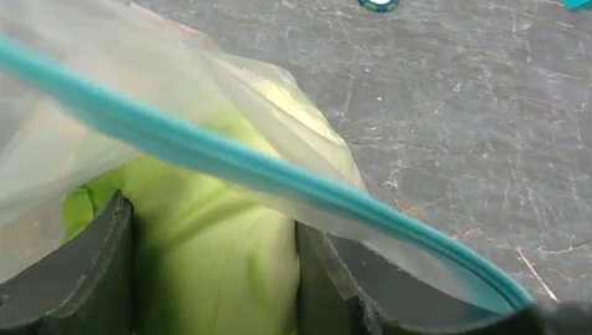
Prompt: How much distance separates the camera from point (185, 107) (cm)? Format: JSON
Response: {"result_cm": 13.6}

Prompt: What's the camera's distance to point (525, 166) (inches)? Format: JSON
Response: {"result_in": 16.4}

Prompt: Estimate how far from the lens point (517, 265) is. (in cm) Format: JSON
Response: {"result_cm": 37.8}

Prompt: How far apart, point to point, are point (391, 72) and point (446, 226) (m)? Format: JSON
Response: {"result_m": 0.124}

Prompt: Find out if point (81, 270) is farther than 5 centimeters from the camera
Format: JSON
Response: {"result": true}

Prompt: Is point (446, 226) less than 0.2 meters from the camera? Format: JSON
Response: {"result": false}

